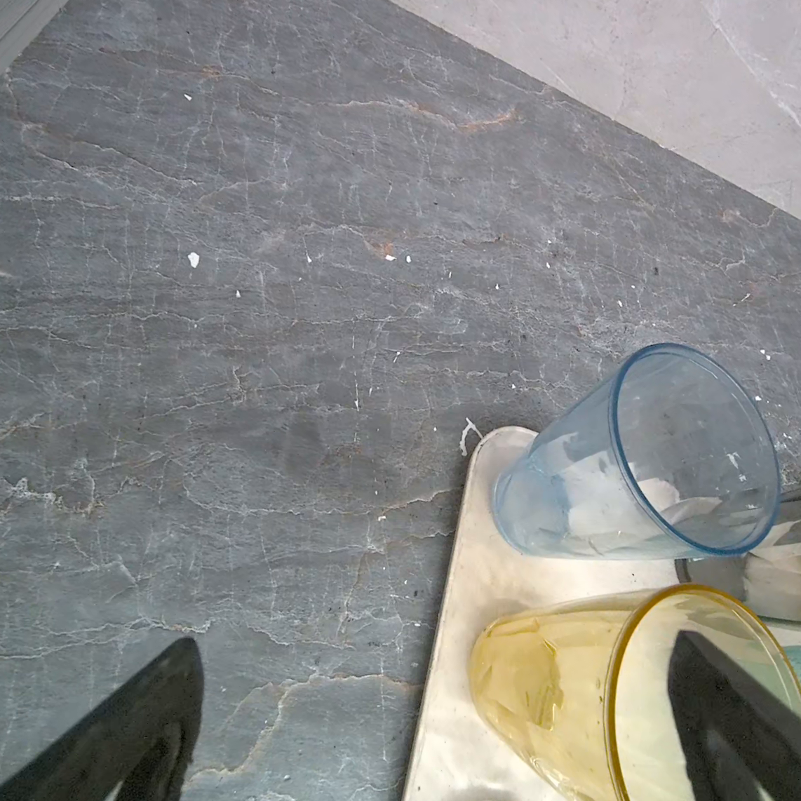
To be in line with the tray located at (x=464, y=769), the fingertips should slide 15 mm to the right.
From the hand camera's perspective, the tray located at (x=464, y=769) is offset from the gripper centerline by 187 mm down.
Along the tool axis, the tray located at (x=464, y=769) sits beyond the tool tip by 79 mm.
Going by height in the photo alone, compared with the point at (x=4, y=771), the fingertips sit higher.
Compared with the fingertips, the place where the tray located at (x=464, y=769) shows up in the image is lower.
